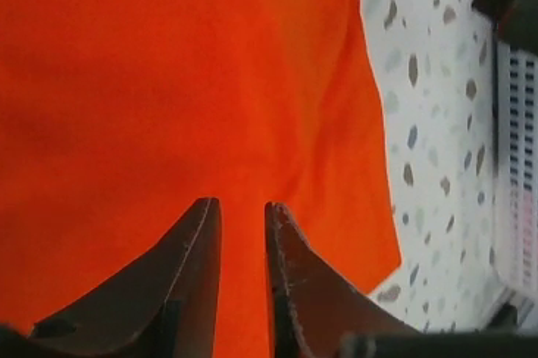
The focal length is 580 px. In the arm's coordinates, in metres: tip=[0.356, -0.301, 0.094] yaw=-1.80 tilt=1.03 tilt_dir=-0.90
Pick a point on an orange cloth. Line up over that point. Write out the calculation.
Orange cloth: pixel (88, 53)
Spot straight below the gripper: (105, 172)
Gap right in the image ~ -0.007 m
Gap up in the image ~ 0.039 m
Image right, in the arm's axes = (cos(yaw), sin(yaw)) = (cos(-1.80), sin(-1.80)) = (-0.227, -0.974)
Image up, in the arm's axes = (-sin(yaw), cos(yaw)) = (0.974, -0.227)
Move = gap right * image right + gap up * image up = -0.007 * (-0.227, -0.974) + 0.039 * (0.974, -0.227) = (0.040, -0.002) m
New position = tip + move = (0.356, -0.301) + (0.040, -0.002) = (0.396, -0.303) m
Distance to move = sqrt(0.040**2 + (-0.002)**2) = 0.040 m
Lined up to begin with (within 0.02 m)? 0.040 >= 0.02, so no
